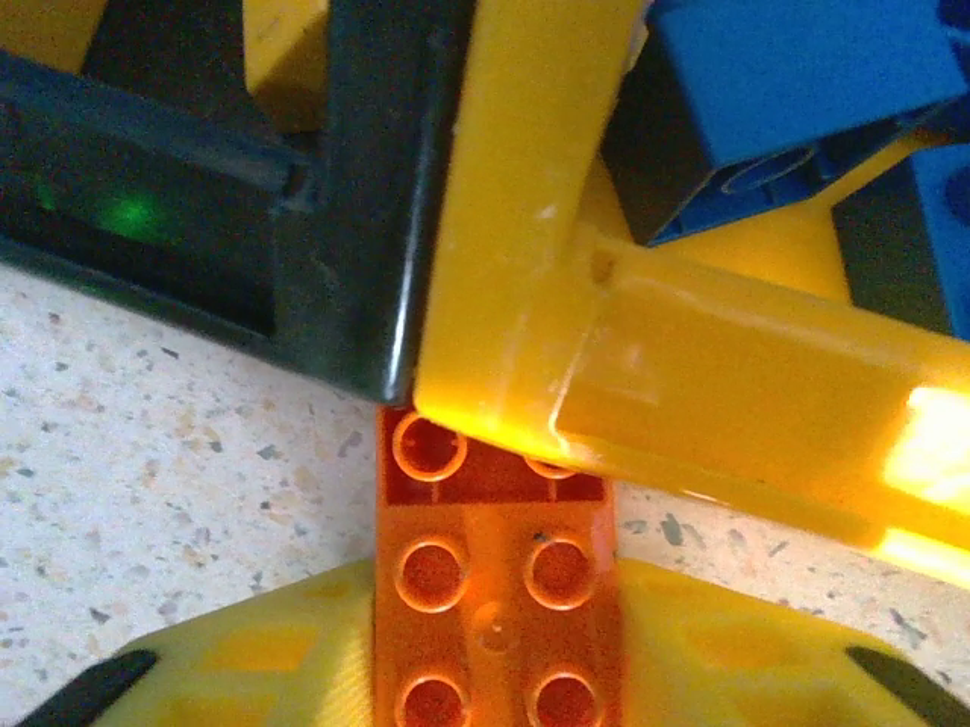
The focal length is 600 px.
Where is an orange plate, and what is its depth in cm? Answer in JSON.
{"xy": [496, 624], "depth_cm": 7.7}
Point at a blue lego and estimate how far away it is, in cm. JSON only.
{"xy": [755, 99], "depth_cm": 6.6}
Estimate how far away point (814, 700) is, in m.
0.058
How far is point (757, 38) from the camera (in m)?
0.066
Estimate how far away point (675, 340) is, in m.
0.052
